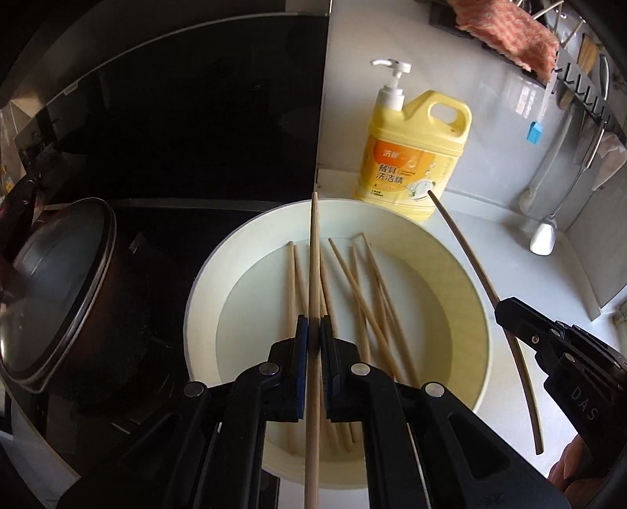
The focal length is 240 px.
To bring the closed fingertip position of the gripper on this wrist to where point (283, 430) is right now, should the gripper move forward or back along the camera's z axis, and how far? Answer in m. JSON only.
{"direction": "forward", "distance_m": 0.044}

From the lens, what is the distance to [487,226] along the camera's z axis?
41.1cm

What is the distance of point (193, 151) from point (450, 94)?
40.8 cm

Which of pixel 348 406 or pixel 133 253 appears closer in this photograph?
pixel 348 406

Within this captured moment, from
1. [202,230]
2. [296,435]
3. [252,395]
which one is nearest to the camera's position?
[252,395]

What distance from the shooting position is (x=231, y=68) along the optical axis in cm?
20.5

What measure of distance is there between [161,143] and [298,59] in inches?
9.49

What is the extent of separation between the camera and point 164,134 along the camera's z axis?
0.898 ft

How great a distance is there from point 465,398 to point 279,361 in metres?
0.194

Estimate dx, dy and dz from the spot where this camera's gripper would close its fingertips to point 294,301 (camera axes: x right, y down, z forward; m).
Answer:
(-0.021, 0.007, 0.123)

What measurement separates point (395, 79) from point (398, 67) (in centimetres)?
2.1

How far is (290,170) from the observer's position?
0.325 m

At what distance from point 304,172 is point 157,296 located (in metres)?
0.252

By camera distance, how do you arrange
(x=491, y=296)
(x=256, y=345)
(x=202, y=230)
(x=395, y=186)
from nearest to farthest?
1. (x=491, y=296)
2. (x=256, y=345)
3. (x=395, y=186)
4. (x=202, y=230)

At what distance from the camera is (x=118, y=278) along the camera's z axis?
5.38 inches

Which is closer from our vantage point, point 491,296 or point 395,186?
point 491,296

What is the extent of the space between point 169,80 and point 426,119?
0.342 meters

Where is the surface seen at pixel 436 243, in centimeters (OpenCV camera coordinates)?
(14.4, -2.2, 25.5)

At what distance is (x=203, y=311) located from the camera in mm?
205

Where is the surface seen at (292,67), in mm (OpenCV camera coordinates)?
(-25, -222, 207)

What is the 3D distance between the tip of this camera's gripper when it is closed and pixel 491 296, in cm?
12.4

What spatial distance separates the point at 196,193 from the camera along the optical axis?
0.363 m

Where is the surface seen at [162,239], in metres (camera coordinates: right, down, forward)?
(-0.242, -0.037, 0.329)

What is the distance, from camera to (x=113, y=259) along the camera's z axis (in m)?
0.128

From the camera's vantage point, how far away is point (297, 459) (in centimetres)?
15.4

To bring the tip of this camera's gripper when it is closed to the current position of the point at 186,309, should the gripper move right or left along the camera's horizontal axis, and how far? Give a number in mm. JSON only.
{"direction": "left", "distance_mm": 106}

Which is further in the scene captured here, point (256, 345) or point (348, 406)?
point (256, 345)
